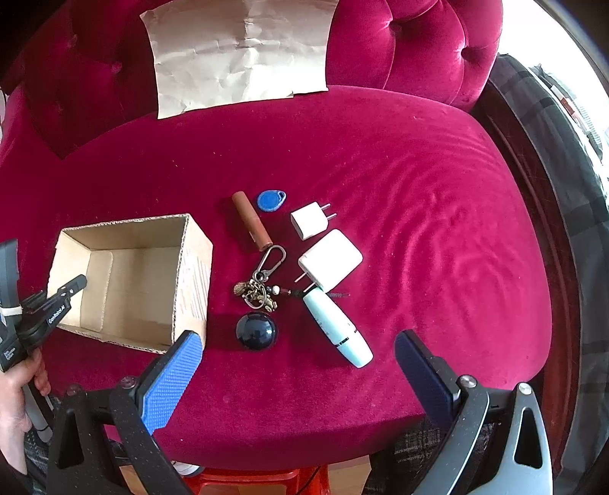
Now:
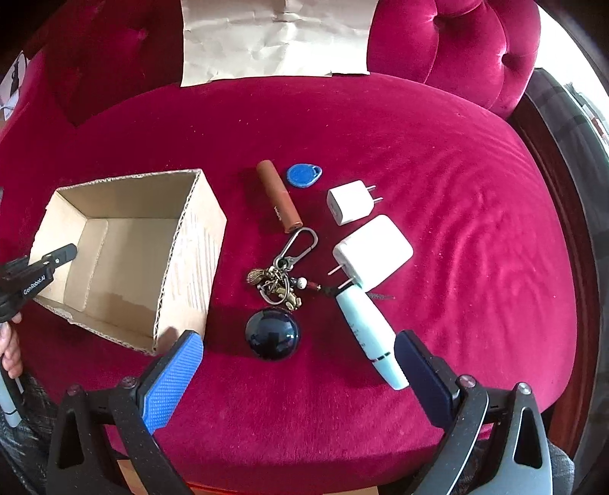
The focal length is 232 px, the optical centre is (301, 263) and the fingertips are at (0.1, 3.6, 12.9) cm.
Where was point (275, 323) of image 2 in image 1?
[258, 323]
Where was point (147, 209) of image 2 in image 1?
[146, 241]
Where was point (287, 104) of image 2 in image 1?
[254, 132]
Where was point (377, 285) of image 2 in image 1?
[334, 286]
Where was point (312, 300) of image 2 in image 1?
[285, 302]
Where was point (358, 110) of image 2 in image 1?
[317, 132]
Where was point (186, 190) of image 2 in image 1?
[179, 230]
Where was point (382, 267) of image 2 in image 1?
[337, 272]
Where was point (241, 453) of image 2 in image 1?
[245, 432]
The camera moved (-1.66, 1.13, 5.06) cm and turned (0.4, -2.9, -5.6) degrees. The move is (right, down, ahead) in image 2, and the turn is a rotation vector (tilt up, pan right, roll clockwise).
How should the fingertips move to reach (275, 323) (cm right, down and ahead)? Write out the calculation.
In image 1: (258, 323)
Lens distortion: too large to triangulate
Depth ≈ 14.5 cm
Right of the camera ≈ -1.7 cm
Down from the camera ≈ 3.9 cm
Offset = (right, down, depth) - fingertips = (-1.7, 3.9, 14.5) - (0.1, 3.6, 12.9) = (-1.8, 0.3, 1.6) cm
Between the fingers? maybe
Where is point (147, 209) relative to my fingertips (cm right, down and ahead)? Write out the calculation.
In image 1: (146, 241)
Lens distortion: too large to triangulate
Depth ≈ 17.4 cm
Right of the camera ≈ -14.1 cm
Down from the camera ≈ -4.9 cm
Offset = (right, down, depth) - fingertips = (-14.1, -4.9, 17.4) - (0.1, 3.6, 12.9) = (-14.2, -8.5, 4.5) cm
Between the fingers? no
